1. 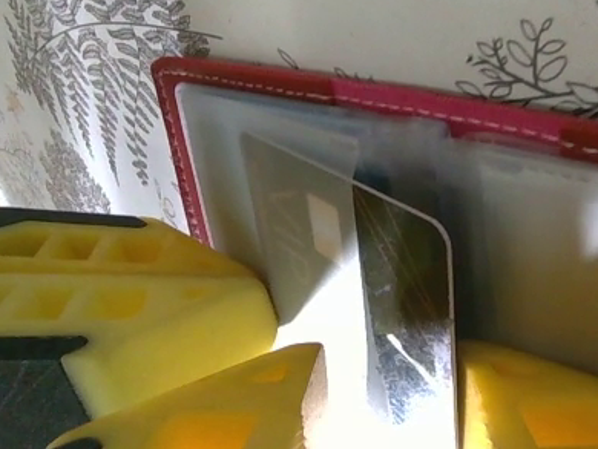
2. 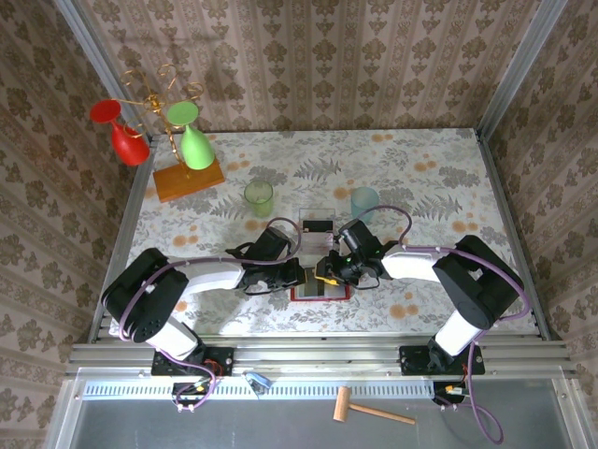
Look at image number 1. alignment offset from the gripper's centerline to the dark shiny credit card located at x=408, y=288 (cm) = right 0.3; up 1.5
